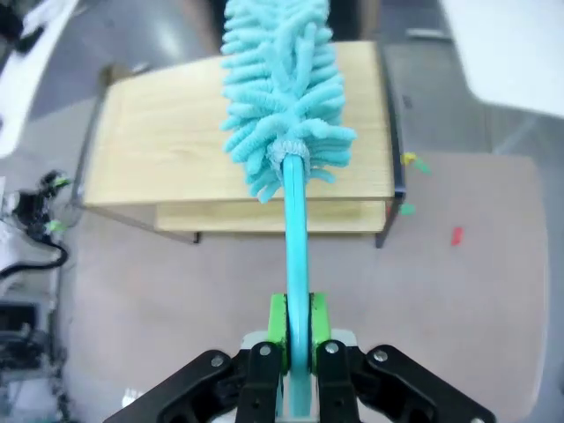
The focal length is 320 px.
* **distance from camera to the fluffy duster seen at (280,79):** 14.3 centimetres
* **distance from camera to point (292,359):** 12.6 centimetres
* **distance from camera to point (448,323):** 54.7 centimetres
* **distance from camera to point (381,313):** 58.4 centimetres
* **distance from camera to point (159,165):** 35.8 centimetres
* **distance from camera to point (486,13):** 67.0 centimetres
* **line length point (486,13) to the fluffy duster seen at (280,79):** 98.9 centimetres
